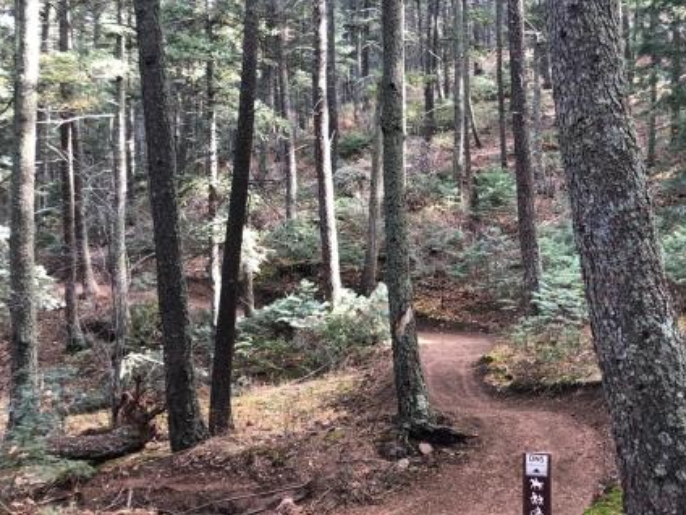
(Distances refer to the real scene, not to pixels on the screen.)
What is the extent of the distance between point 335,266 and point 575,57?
43.7 ft

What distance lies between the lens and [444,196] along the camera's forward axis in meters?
25.5

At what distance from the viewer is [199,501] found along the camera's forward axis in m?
8.05

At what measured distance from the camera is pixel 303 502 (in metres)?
7.92

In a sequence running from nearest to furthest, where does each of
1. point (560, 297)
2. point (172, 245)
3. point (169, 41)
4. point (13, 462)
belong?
point (13, 462)
point (172, 245)
point (560, 297)
point (169, 41)

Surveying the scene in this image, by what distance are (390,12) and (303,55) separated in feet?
57.9

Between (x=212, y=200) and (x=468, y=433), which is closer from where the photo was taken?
(x=468, y=433)

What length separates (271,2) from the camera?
14731 millimetres

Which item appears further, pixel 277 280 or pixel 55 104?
pixel 277 280

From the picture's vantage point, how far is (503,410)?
34.0 feet

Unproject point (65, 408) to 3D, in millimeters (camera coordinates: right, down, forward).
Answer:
(-4918, 2717, 12819)

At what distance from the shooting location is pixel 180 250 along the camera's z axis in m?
9.52

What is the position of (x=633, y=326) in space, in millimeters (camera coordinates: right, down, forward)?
(1612, 380, 3665)

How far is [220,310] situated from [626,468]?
23.3 feet

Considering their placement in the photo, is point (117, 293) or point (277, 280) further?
point (277, 280)

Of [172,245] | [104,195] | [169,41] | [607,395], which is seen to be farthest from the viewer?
[104,195]

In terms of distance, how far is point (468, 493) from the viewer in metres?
7.60

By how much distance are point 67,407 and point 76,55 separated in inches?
281

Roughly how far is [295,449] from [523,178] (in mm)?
8121

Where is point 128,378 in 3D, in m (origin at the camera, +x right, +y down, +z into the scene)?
(-4.17, 2.38, 13.98)

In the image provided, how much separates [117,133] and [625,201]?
53.2ft

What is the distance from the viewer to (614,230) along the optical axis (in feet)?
12.3

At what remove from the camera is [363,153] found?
110ft
